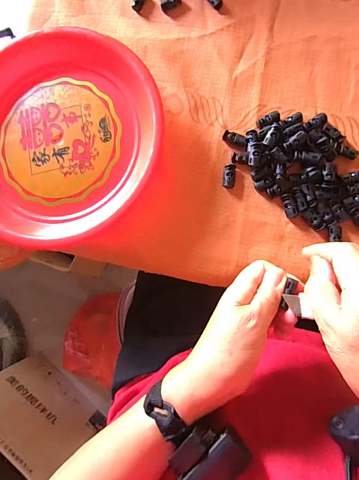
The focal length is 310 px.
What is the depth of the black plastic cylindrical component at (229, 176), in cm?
36.3
